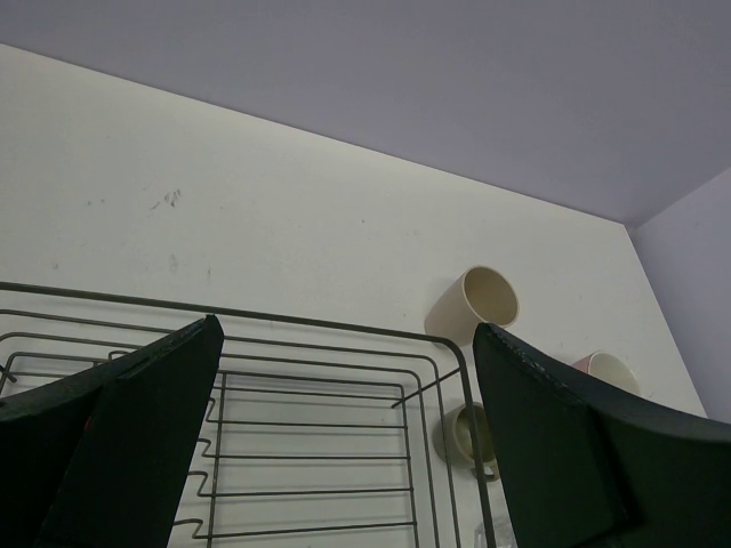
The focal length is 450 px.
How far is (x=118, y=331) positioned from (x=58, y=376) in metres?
0.060

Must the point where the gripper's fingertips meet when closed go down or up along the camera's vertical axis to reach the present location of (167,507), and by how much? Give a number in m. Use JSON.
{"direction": "down", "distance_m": 0.041}

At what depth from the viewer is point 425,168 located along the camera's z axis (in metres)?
0.733

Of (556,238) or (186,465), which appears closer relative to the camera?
(186,465)

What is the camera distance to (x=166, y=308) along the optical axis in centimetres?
45.0

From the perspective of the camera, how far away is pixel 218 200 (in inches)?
21.21

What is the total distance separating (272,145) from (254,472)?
419 mm

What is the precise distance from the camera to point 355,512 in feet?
1.411

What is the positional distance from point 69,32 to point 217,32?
0.556 feet

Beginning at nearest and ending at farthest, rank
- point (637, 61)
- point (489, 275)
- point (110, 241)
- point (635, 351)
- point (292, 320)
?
point (292, 320)
point (110, 241)
point (489, 275)
point (637, 61)
point (635, 351)

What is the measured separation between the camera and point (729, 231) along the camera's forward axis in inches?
31.02

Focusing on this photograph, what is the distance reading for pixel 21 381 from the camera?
1.214 ft

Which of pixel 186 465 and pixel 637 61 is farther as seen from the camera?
pixel 637 61

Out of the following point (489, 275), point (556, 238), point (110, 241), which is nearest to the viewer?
point (110, 241)

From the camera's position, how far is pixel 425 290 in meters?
0.605

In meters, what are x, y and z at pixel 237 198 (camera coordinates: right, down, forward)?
(-0.157, -0.097, 0.552)

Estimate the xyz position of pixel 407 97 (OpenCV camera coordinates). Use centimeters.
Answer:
(6.0, -25.0, 62.1)

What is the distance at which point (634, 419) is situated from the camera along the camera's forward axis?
71mm

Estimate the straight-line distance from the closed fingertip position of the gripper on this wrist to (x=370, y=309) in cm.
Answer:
40.5

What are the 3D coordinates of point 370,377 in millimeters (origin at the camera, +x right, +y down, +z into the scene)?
(8, 114, 509)

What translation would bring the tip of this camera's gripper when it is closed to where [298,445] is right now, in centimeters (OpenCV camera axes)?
(-5.8, 14.9, 29.0)

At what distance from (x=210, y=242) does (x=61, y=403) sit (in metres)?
0.451

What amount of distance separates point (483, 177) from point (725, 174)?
45.3 cm

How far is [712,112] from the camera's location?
0.679m

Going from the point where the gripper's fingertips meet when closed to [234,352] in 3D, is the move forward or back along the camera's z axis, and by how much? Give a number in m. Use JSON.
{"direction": "forward", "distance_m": 0.309}

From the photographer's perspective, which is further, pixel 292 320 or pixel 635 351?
pixel 635 351

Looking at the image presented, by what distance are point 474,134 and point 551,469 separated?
2.179 ft
